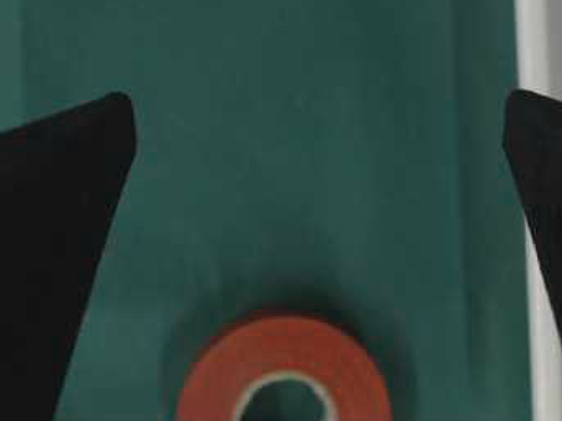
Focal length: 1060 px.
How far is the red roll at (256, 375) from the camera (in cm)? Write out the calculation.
True size ~ 6.7 cm
Endpoints: (189, 375), (380, 375)
Size in the image = 380 - 189 = 191 px
Depth = focal length * true size / size in the image = 1060 * 6.7 / 191 = 37.2 cm
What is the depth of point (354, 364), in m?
0.37
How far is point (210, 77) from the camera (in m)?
0.38
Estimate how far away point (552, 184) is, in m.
0.14
